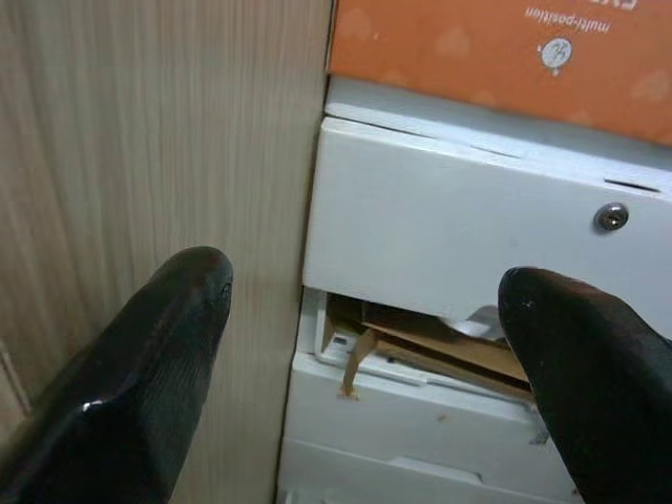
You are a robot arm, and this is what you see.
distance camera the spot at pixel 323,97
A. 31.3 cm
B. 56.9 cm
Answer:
A.
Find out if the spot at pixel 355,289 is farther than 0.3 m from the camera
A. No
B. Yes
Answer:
B.
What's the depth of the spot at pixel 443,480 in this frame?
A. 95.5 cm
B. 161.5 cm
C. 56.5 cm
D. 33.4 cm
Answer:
C.
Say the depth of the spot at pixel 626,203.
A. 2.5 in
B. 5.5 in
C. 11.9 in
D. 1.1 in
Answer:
C.
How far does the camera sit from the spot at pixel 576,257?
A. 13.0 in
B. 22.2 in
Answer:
A.
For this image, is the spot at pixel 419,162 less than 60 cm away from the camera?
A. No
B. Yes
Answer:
B.
